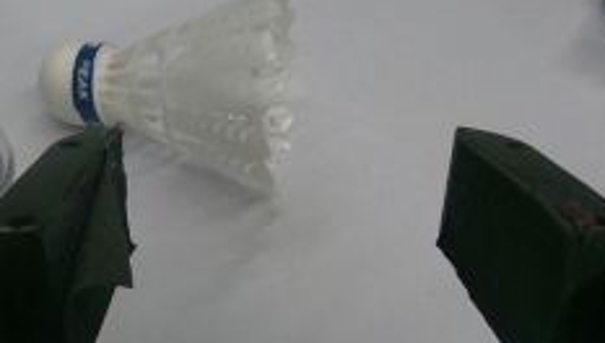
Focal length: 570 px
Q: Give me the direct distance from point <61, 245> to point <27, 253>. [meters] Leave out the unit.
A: 0.006
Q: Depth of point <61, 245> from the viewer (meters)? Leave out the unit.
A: 0.077
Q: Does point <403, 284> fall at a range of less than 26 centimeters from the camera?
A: yes
